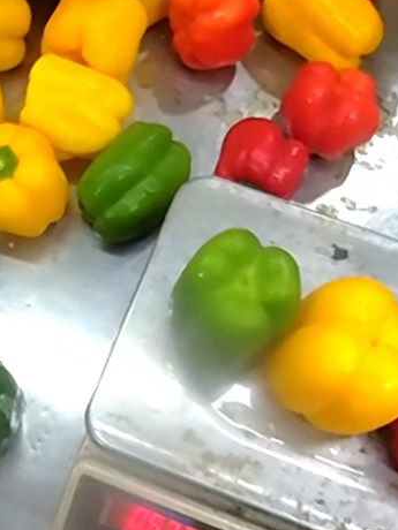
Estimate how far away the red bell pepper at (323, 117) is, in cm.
61.1
